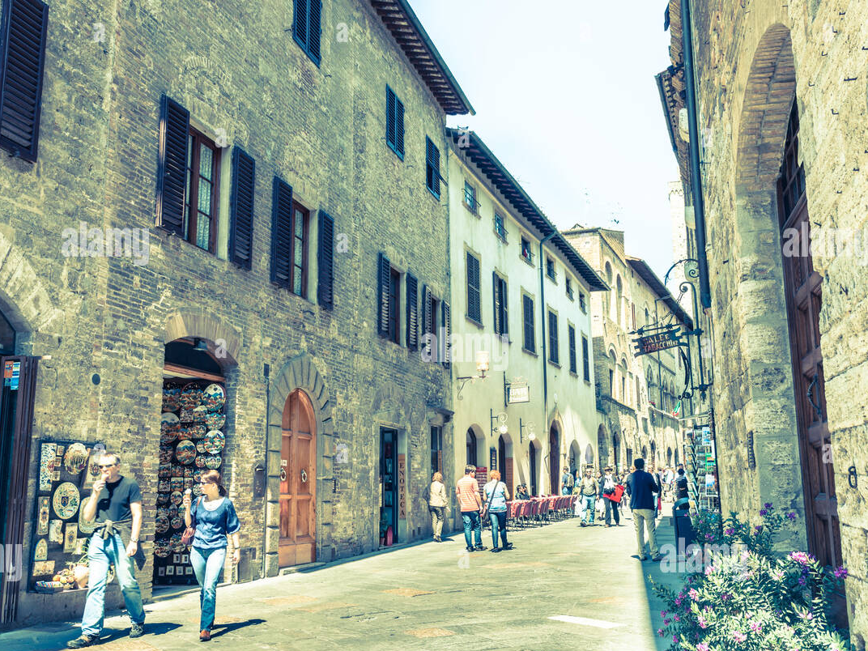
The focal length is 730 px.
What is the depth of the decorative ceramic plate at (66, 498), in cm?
696.1
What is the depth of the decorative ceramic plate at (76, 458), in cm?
710.9
